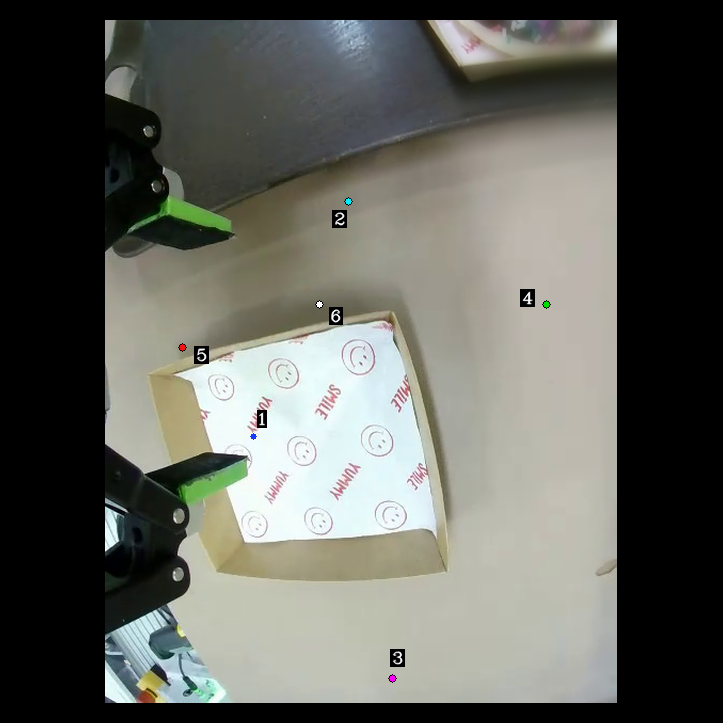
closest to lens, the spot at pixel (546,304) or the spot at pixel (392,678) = spot at pixel (546,304)
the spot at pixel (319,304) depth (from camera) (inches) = 8.0
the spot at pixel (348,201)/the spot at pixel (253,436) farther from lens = spot at pixel (253,436)
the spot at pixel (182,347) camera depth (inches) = 9.0
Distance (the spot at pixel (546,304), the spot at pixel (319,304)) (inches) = 4.6
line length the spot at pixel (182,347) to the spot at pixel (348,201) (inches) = 5.3
